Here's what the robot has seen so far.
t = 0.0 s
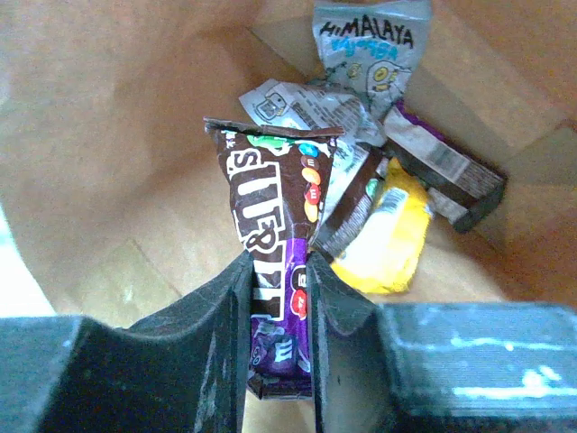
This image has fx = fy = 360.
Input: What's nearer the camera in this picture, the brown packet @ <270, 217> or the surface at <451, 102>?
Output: The brown packet @ <270, 217>, by the look of it.
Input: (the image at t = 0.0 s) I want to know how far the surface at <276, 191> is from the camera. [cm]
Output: Maybe 13.9 cm.
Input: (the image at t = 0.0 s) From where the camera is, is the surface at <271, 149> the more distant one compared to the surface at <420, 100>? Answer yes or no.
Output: no
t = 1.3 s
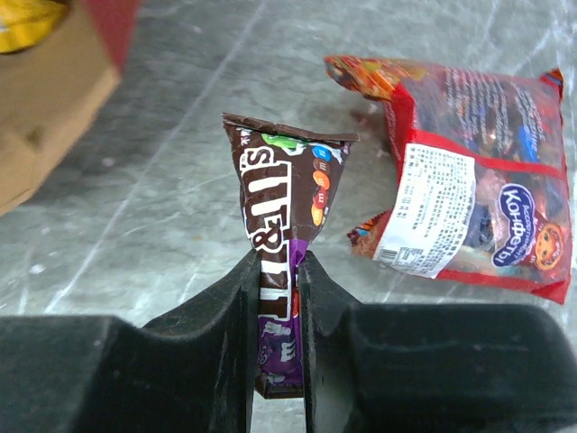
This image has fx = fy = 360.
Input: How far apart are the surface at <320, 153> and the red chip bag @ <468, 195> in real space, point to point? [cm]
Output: Approximately 13.7 cm.
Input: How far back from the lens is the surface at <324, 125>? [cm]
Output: Roughly 31.2 cm from the viewpoint.
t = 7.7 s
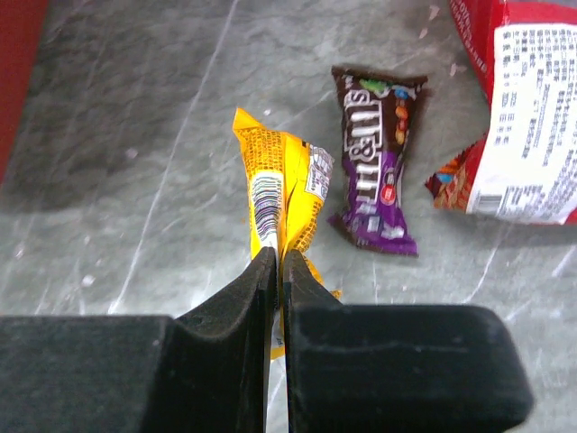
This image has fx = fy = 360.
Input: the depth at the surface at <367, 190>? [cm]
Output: About 21.0 cm from the camera.
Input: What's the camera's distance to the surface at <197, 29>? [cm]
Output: The camera is 24.3 cm from the surface at <197, 29>.
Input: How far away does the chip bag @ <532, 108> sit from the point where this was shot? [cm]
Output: Estimated at 14.7 cm.
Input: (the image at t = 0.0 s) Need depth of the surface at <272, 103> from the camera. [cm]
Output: Looks like 25.8 cm.
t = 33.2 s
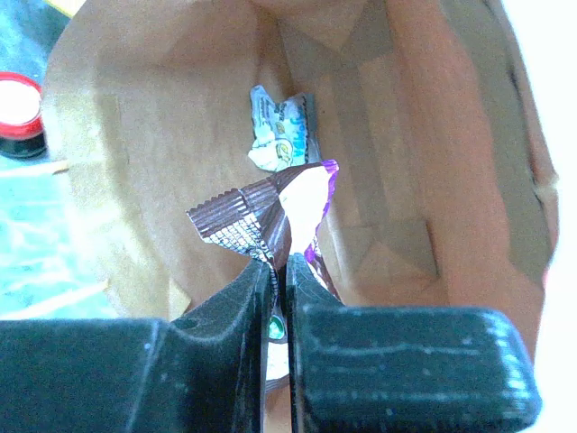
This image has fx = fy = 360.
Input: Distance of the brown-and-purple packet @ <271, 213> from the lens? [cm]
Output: That's 13.9 cm.
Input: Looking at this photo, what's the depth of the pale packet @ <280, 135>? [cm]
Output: About 37.5 cm.
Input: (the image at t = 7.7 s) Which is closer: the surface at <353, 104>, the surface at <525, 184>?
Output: Closer: the surface at <525, 184>
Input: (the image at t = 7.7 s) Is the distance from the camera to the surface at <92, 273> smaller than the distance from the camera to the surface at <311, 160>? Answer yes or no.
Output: no
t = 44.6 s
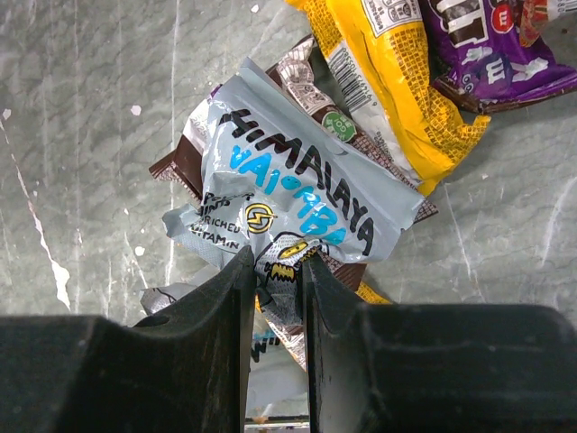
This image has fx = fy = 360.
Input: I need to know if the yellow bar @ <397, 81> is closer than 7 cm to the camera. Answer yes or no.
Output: no
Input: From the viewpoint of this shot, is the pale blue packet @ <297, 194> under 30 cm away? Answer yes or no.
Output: yes
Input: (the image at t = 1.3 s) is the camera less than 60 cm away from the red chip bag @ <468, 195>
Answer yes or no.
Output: yes
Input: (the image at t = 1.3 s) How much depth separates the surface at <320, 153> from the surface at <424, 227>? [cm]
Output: Depth difference is 8.2 cm.
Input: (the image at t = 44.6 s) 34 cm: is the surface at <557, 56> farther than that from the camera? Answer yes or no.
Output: no
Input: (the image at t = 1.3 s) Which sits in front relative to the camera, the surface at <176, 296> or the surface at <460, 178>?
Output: The nearer one is the surface at <460, 178>.
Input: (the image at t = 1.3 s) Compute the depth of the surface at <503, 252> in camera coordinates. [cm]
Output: 26.0 cm.
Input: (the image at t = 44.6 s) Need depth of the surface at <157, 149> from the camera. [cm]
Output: Roughly 22.7 cm.
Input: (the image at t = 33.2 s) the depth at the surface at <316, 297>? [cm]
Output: 9.1 cm from the camera.
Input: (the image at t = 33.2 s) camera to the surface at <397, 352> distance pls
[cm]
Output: About 3.1 cm from the camera.
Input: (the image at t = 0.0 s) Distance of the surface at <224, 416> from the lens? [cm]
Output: Approximately 8.4 cm.
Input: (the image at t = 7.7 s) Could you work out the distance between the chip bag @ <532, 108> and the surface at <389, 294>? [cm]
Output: They're about 14.3 cm apart.
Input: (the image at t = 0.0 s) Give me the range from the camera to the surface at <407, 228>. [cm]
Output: It's roughly 26.8 cm from the lens.
